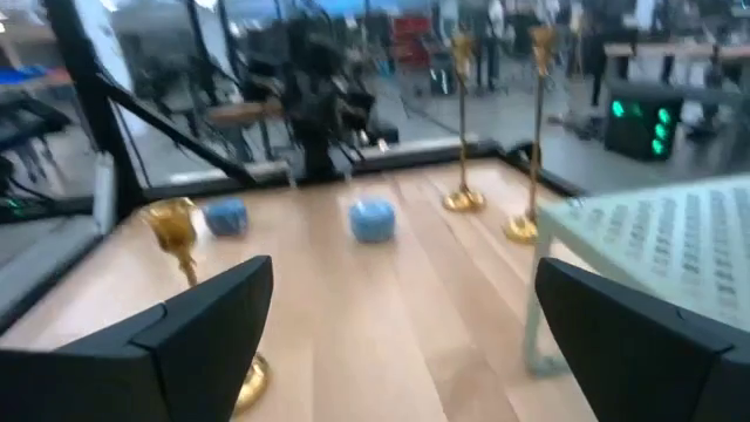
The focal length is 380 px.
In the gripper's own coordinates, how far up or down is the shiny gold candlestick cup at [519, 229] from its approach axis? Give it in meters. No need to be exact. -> The TCP, moving up or down in gripper coordinates to center on the shiny gold candlestick cup at [519, 229], needs to go 0.14 m down.
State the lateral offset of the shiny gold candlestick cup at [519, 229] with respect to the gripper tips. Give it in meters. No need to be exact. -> 0.18 m right.
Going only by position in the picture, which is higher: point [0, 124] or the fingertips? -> Point [0, 124] is higher in the picture.
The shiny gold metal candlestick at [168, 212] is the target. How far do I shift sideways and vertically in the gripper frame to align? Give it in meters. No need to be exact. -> To center the shiny gold metal candlestick at [168, 212] on the tool axis, the gripper moves 0.14 m left and 0.03 m down.
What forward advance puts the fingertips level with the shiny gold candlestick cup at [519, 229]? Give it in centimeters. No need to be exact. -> Looks like 35 cm.
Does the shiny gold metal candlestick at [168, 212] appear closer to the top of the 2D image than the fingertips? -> Yes.
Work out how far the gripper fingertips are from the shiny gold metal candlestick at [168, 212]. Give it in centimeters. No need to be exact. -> Around 20 cm to the shiny gold metal candlestick at [168, 212].
